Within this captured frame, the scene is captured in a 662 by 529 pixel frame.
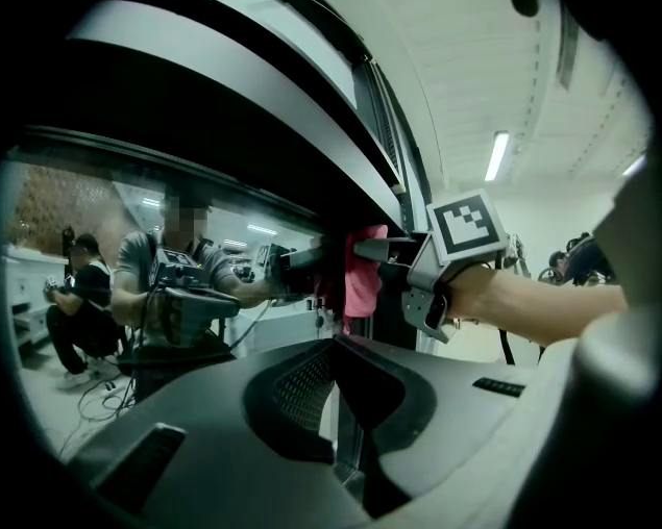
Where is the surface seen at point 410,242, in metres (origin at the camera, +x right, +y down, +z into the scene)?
(0.089, -0.025, 0.163)

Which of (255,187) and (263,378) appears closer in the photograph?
(263,378)

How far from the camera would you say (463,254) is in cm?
11.4

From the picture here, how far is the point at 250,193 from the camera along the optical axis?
0.465ft

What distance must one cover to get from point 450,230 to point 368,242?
0.340 feet

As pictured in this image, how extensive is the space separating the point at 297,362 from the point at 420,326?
142 millimetres

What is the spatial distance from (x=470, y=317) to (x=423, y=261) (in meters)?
0.083

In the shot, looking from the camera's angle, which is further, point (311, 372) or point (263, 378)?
point (311, 372)

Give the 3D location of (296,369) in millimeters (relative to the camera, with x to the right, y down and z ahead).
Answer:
(-17, 51, 68)

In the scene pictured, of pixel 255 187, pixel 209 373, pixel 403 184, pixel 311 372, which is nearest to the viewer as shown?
pixel 209 373

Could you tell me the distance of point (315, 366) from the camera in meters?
0.082

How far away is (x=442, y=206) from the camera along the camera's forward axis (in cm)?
13.1

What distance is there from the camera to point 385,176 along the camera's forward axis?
227mm

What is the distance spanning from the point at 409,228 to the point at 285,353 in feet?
0.975

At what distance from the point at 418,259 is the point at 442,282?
3.4 centimetres

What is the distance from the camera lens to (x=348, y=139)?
125mm

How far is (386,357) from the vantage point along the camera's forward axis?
0.242 ft

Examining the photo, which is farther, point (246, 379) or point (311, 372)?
point (311, 372)

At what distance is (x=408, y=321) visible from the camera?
0.165 metres

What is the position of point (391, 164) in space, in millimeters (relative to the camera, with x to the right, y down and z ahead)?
(96, -160, 213)

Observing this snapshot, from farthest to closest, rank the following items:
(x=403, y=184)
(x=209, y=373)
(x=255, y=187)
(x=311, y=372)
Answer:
(x=403, y=184)
(x=255, y=187)
(x=311, y=372)
(x=209, y=373)

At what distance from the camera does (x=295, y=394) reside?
6.6 cm

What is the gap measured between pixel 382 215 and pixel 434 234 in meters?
0.078
